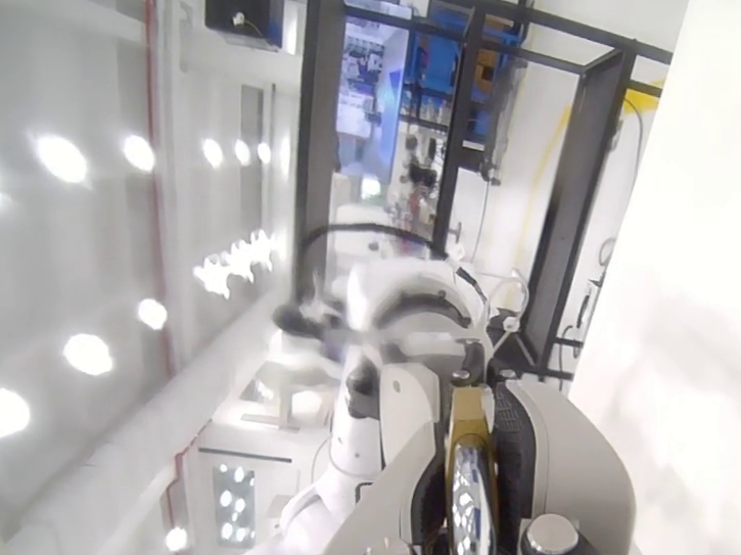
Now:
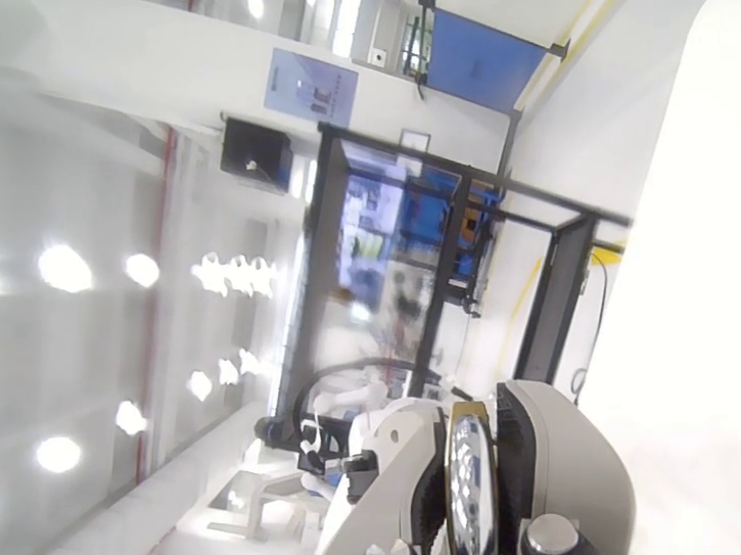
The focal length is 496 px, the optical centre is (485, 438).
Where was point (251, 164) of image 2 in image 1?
[239, 17]
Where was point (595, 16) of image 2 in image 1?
out of view
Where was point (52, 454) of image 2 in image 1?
[83, 355]
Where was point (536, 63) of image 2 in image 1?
out of view
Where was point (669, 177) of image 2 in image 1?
out of view
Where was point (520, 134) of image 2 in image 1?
out of view
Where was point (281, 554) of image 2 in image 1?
[314, 441]
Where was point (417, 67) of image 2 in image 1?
out of view
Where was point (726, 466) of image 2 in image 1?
out of view
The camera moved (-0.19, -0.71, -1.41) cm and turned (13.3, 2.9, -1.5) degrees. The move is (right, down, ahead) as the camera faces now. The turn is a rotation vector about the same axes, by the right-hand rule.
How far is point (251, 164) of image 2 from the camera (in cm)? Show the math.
Same point in image 1: (239, 17)
Lens distortion: too large to triangulate
Depth: about 344.6 cm
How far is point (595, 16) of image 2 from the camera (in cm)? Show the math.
Same point in image 1: out of view, so can't triangulate
Depth: about 304.4 cm
